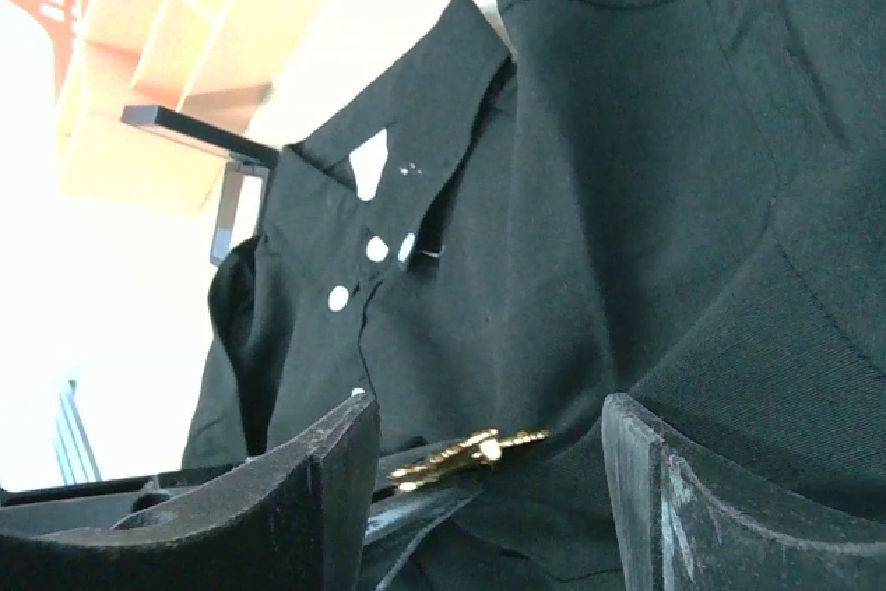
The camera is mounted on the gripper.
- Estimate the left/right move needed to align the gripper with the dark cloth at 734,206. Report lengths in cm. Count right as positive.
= 5.9
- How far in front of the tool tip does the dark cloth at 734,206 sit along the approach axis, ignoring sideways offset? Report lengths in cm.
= 3.6
